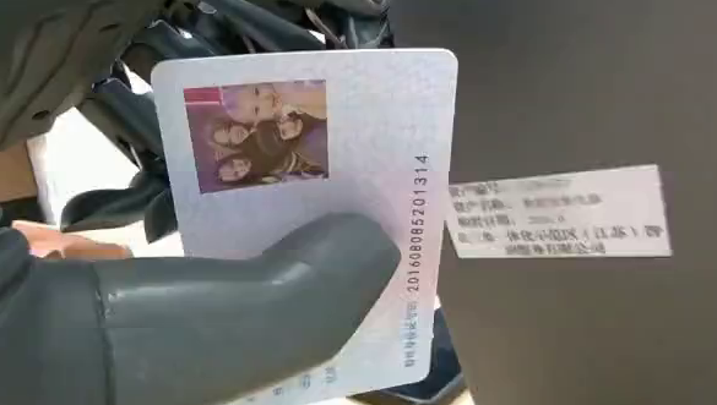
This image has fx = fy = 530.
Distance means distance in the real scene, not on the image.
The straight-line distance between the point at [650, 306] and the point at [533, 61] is 8.1 cm.
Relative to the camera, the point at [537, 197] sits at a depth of 15.9 cm.
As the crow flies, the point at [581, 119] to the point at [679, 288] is 5.6 cm.
